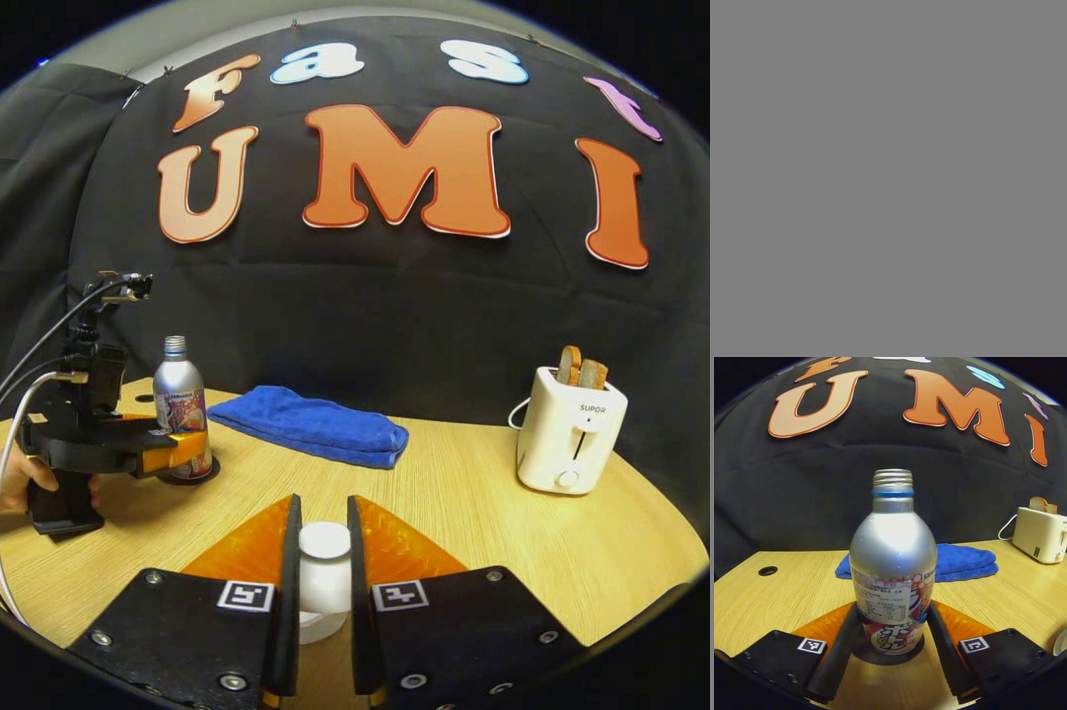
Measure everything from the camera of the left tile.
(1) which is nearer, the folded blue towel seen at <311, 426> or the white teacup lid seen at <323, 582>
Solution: The white teacup lid.
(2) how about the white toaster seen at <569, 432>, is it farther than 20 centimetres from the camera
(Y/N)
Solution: Y.
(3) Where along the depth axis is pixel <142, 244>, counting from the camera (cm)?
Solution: 63.0 centimetres.
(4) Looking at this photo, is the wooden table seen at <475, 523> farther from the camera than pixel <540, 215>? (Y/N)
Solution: N.
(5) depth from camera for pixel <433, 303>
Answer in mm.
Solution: 532 millimetres.
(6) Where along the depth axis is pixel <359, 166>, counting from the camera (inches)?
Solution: 18.6 inches.
